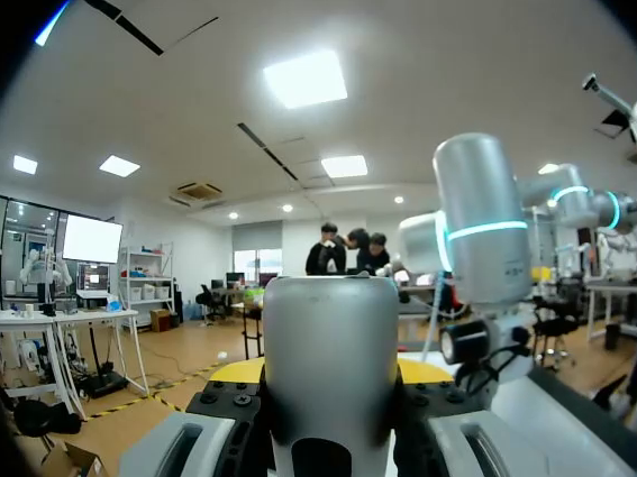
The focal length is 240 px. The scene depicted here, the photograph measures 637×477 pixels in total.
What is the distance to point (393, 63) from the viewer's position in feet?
4.87

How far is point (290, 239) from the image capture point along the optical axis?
543.9cm

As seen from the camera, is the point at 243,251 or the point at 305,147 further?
the point at 243,251

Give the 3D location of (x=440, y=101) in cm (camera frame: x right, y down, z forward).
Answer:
(116.5, -139.5, 184.6)

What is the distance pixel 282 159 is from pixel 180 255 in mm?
3288

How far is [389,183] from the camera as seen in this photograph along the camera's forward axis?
13.173 ft

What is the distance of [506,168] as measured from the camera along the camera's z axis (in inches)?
7.60

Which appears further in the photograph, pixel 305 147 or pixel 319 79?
pixel 305 147

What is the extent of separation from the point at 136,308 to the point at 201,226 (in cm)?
254.1

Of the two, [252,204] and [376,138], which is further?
[252,204]

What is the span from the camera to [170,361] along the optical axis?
2.14 m

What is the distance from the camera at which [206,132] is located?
2332mm

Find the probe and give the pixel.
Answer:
(330, 364)

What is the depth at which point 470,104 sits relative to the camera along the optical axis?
5.820 ft

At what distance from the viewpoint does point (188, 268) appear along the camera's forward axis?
4.81m

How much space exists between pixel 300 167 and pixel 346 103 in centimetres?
151.2

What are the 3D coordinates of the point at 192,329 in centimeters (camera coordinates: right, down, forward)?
(-245.5, 167.9, 387.9)

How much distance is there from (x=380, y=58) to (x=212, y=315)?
5.44m
